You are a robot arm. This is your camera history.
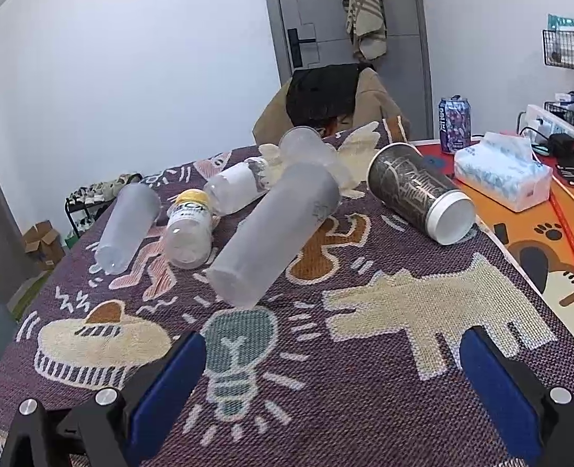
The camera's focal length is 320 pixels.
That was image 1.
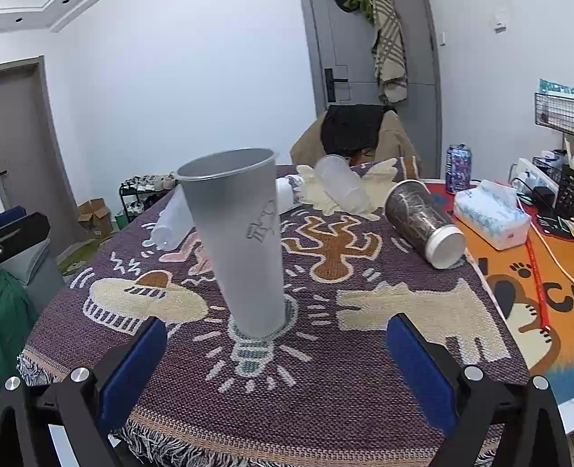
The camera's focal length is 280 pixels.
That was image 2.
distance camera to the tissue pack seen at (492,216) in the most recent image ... 36.7 cm
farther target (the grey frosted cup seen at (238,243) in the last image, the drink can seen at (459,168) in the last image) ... The drink can
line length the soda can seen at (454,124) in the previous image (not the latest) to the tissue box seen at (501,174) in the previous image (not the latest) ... 20.9 cm
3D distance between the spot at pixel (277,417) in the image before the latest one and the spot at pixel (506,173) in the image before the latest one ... 40.2 cm
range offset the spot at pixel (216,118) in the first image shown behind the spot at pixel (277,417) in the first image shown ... 161.9 cm
